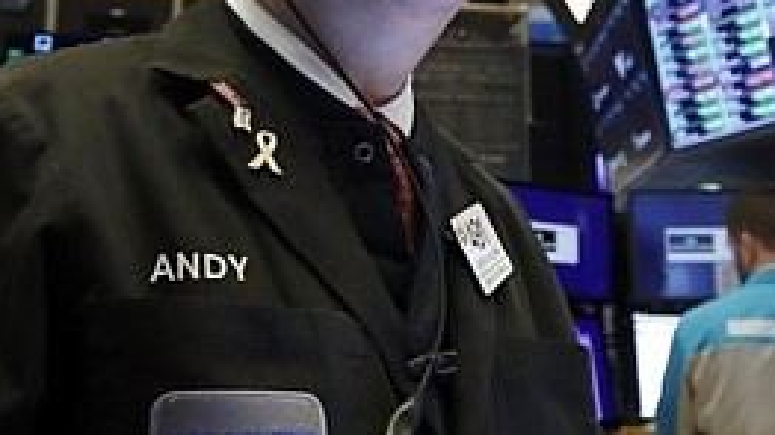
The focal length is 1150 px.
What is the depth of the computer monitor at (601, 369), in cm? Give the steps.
Edge pixels: (584, 313), (612, 424)
Real span ≈ 39.9 cm
Span in pixels = sqrt((612 - 584)^2 + (424 - 313)^2) = 114 px
Depth = focal length * real span / span in pixels = 1150 * 39.9 / 114 = 402.5 cm
